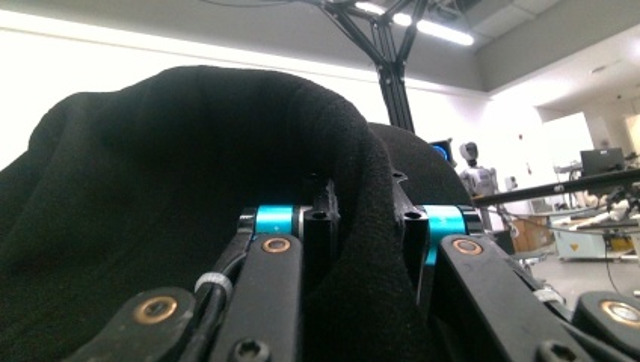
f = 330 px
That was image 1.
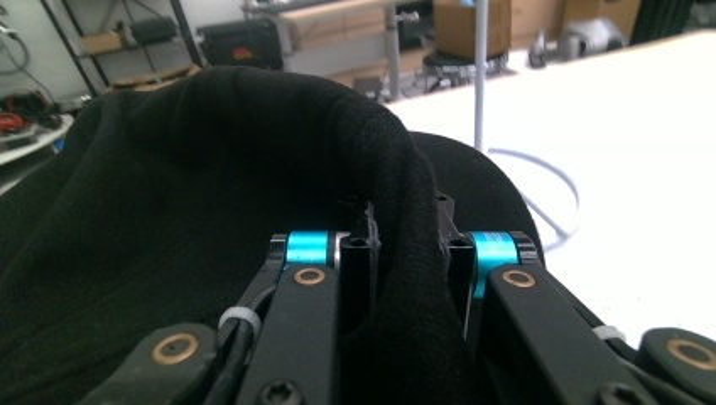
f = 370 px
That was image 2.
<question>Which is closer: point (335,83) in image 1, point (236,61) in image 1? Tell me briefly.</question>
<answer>Point (236,61) in image 1, I think.</answer>
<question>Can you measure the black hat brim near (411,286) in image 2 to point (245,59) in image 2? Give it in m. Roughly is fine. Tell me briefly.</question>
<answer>2.9 meters</answer>
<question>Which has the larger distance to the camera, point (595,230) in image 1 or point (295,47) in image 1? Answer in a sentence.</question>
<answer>Point (295,47) in image 1 sits farther back.</answer>
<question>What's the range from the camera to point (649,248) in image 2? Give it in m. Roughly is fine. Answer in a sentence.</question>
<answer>Point (649,248) in image 2 sits about 0.2 meters away.</answer>
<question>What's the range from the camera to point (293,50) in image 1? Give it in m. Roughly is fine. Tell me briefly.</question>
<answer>About 3.5 meters from the camera.</answer>
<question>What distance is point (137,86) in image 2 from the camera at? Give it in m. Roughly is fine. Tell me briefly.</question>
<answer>About 2.4 meters from the camera.</answer>
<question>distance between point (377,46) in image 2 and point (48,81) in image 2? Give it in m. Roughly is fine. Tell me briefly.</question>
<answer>About 2.4 meters apart.</answer>
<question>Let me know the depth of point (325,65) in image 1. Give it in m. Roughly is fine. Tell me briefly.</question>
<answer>Depth: 3.7 meters.</answer>
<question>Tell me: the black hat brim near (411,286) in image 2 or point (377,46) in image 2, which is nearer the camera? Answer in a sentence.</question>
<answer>The black hat brim near (411,286) in image 2 is nearer the lens.</answer>
